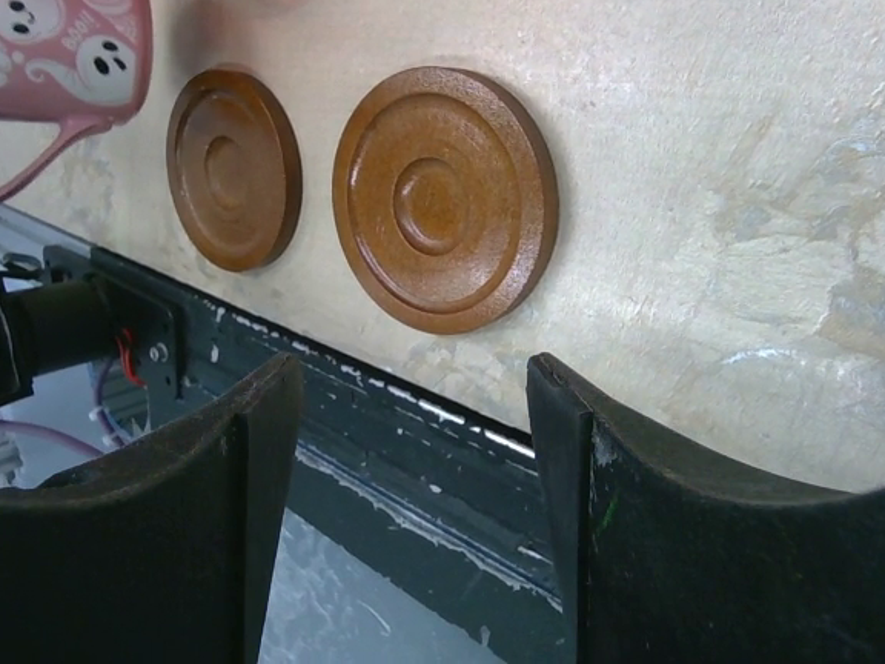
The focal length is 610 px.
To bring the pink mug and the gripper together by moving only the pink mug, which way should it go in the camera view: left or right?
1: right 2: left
1
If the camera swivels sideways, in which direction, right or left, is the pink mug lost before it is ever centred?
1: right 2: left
1
